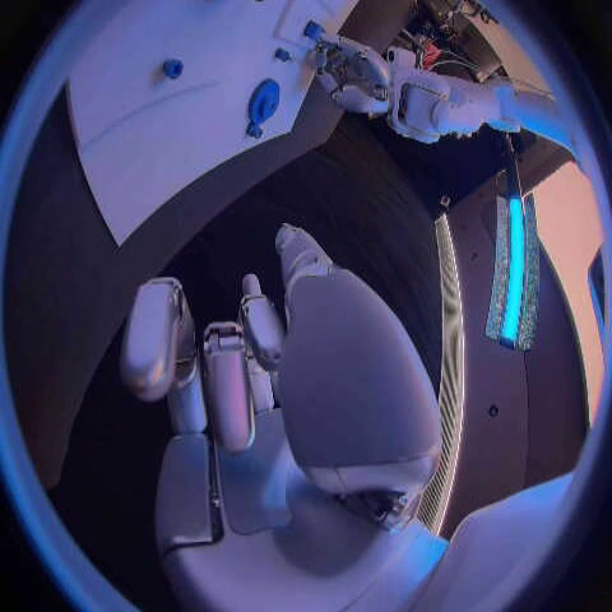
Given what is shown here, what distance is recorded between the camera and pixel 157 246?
7.93 inches

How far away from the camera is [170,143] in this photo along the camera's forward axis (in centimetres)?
11.8

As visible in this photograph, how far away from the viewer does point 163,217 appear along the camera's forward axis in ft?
0.597

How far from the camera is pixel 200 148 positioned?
0.538 ft

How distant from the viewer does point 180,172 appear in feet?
0.524

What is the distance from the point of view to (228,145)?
20.7 cm

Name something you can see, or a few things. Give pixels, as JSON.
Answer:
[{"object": "board", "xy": [153, 142]}]

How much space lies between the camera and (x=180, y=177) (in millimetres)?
166

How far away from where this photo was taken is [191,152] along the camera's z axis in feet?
0.509
